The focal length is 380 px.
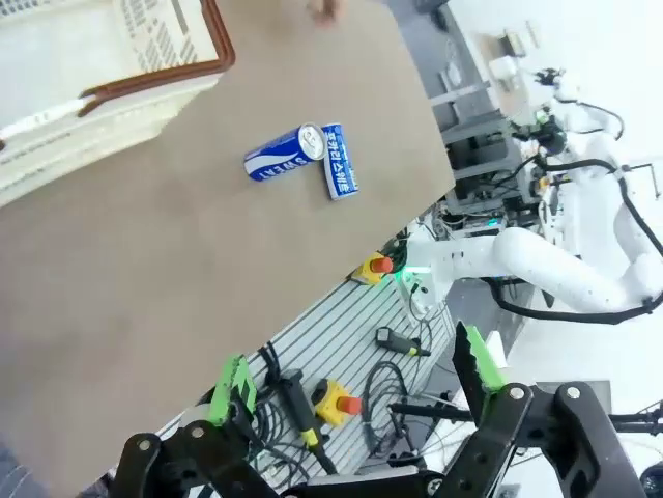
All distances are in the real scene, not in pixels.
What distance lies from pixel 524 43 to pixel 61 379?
10.351 ft

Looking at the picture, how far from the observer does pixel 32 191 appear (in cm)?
33.4

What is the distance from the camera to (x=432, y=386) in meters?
1.159

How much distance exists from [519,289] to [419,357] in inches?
142.10

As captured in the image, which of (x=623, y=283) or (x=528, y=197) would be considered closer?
(x=623, y=283)

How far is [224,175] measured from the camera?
0.533 meters

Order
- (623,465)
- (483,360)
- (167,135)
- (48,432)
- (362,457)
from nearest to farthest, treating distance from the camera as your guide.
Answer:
(623,465) → (483,360) → (48,432) → (167,135) → (362,457)

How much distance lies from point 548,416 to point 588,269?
33.15 inches

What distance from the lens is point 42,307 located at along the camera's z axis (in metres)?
0.336

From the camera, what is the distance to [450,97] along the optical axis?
7.863ft

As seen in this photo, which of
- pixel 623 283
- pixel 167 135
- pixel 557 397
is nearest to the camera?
pixel 557 397

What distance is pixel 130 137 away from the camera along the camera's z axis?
0.384 metres

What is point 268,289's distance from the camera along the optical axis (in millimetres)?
573

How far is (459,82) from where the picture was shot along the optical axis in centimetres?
364.7

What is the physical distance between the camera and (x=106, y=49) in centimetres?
39.2

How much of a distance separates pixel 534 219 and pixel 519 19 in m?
2.334

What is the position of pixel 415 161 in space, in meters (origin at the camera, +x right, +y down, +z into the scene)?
(0.214, -0.239, 0.929)

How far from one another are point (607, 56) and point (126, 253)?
4.421 metres

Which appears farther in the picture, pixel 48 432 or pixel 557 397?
pixel 48 432

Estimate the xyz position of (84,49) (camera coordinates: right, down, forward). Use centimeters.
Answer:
(-33.3, -27.5, 37.0)

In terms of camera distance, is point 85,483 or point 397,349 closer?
point 85,483

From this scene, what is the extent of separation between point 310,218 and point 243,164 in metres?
0.153

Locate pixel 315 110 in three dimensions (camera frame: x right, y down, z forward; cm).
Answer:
(-3.3, -27.4, 68.0)
